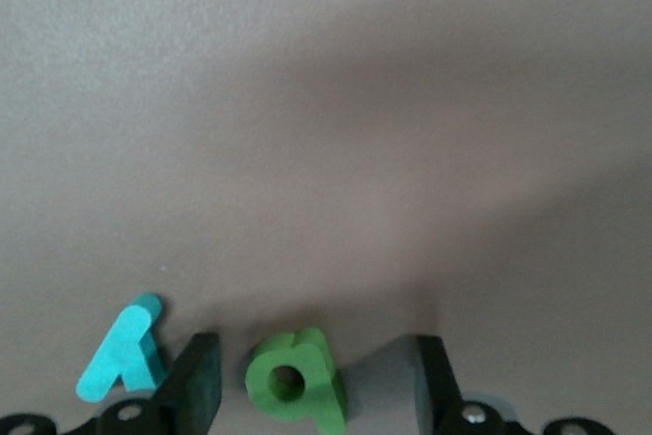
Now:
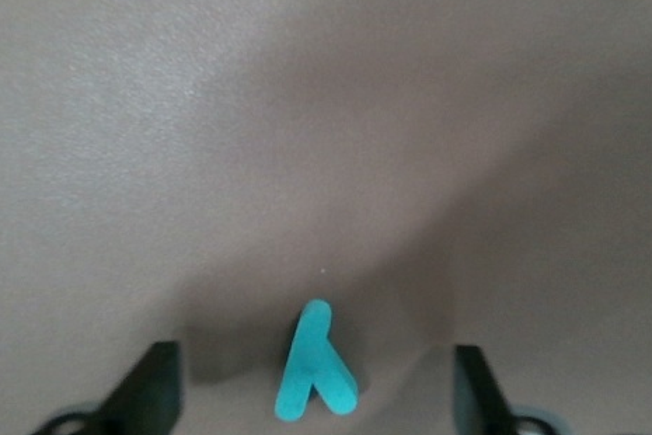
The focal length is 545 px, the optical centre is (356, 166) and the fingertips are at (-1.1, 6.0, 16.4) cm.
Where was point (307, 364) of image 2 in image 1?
[119, 353]
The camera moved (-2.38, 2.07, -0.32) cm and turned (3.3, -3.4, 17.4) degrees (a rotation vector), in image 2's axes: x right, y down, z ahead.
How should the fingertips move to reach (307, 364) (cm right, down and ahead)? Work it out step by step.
Same point in image 1: (119, 353)
Lens distortion: small
Without the rotation = (119, 353) rotated by (-3.3, 3.4, -17.4) degrees = (222, 443)
Shift in x = 222 - 307 = -85 px
Pixels from centre = 222 - 356 = -134 px
Depth = (focal length · move right - pixels from centre · move ahead) / shift = (545 · (-2.38) - (-134) · (-0.32)) / (-85) = (-1297.1 - 42.88) / (-85) = -1339.98 / (-85) = 15.8 cm
Right of the camera = (x - centre x) · depth / focal length = (307 - 356) · 15.8 / 545 = -1.4 cm
Down from the camera = (y - centre y) · depth / focal length = (364 - 166) · 15.8 / 545 = 5.7 cm
Offset = (right, down, depth) - fingertips = (-1.4, 5.7, 15.8) - (-1.1, 6.0, 16.4) = (-0.3, -0.3, -0.6) cm
Would the fingertips close on that exact spot? yes
